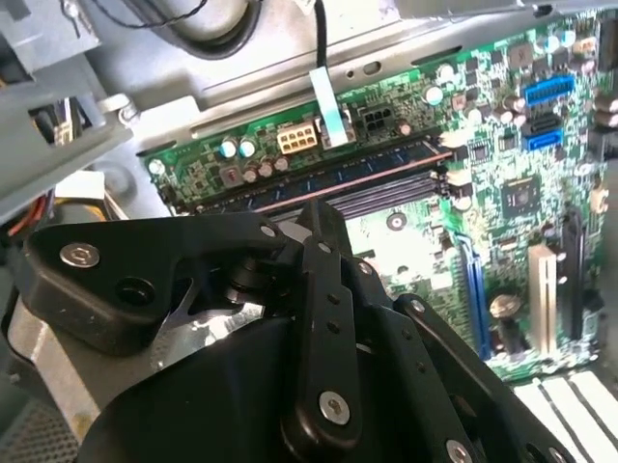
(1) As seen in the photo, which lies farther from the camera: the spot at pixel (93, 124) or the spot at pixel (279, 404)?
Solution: The spot at pixel (93, 124).
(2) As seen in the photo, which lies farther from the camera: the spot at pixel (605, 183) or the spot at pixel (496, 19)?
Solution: The spot at pixel (605, 183).
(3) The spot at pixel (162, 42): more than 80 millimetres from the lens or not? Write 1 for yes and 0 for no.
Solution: 1
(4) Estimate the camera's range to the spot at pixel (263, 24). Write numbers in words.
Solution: One hundred eighty-nine millimetres.
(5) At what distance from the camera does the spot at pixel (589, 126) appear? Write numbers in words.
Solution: Two hundred millimetres.
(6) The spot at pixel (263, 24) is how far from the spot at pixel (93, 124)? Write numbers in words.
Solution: One hundred three millimetres.
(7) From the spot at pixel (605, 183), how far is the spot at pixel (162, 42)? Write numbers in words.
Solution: Two hundred fifty-three millimetres.
